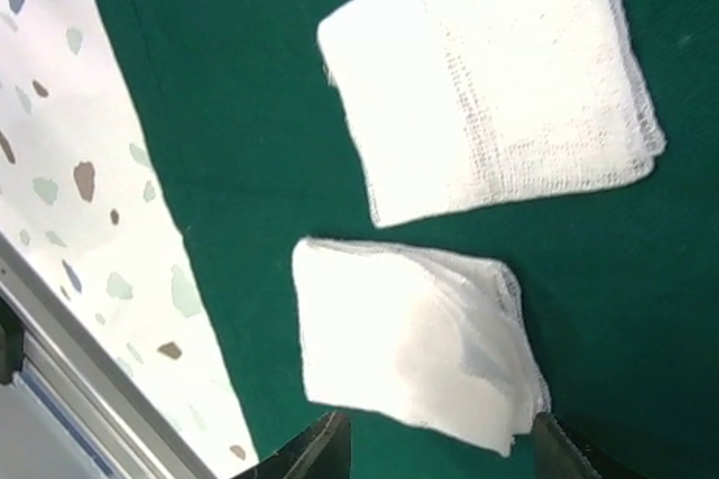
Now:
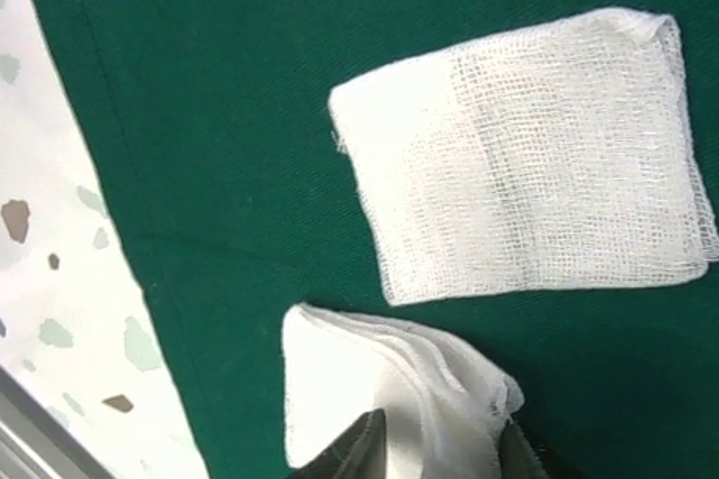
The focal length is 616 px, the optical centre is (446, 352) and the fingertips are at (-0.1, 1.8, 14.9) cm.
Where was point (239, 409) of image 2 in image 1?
[264, 346]
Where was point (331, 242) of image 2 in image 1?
[328, 174]
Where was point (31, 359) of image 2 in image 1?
[102, 313]
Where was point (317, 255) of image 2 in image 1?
[318, 187]
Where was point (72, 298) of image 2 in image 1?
[130, 251]
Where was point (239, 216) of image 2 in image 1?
[253, 155]
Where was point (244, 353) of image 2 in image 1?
[265, 289]
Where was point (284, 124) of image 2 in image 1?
[284, 62]
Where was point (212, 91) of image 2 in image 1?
[226, 38]
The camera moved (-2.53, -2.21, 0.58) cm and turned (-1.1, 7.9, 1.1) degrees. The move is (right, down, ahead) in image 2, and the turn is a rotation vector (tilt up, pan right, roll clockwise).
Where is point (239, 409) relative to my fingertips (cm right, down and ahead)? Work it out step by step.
Same point in image 1: (264, 346)
Lens distortion: small
With the camera's turn undone = (264, 346) rotated by (1.1, -7.9, -1.1) degrees = (167, 338)
Disparity in x = 167 - 239 = -72 px
Pixels from centre = 167 - 446 = -279 px
Depth = (focal length * move right - pixels from centre * move ahead) / disparity = (616 * (-2.53) - (-279) * 0.58) / (-72) = (-1558.48 - (-161.82)) / (-72) = -1396.66 / (-72) = 19.4 cm
Right of the camera = (x - centre x) * depth / focal length = (239 - 446) * 19.4 / 616 = -6.5 cm
Down from the camera = (y - centre y) * depth / focal length = (409 - 352) * 19.4 / 616 = 1.8 cm
Offset = (right, down, depth) - fingertips = (-6.5, 1.8, 19.4) - (-0.1, 1.8, 14.9) = (-6.4, 0.0, 4.5) cm
Would the fingertips close on that exact spot? no
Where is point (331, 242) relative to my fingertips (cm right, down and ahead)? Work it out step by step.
Same point in image 1: (328, 174)
Lens distortion: small
With the camera's turn undone = (328, 174) rotated by (1.1, -7.9, -1.1) degrees = (232, 157)
Disparity in x = 232 - 331 = -99 px
Pixels from centre = 232 - 446 = -214 px
Depth = (focal length * move right - pixels from centre * move ahead) / disparity = (616 * (-2.53) - (-214) * 0.58) / (-99) = (-1558.48 - (-124.12)) / (-99) = -1434.36 / (-99) = 14.5 cm
Right of the camera = (x - centre x) * depth / focal length = (331 - 446) * 14.5 / 616 = -2.7 cm
Down from the camera = (y - centre y) * depth / focal length = (242 - 352) * 14.5 / 616 = -2.6 cm
Offset = (right, down, depth) - fingertips = (-2.7, -2.6, 14.5) - (-0.1, 1.8, 14.9) = (-2.6, -4.4, -0.4) cm
Would the fingertips close on that exact spot? no
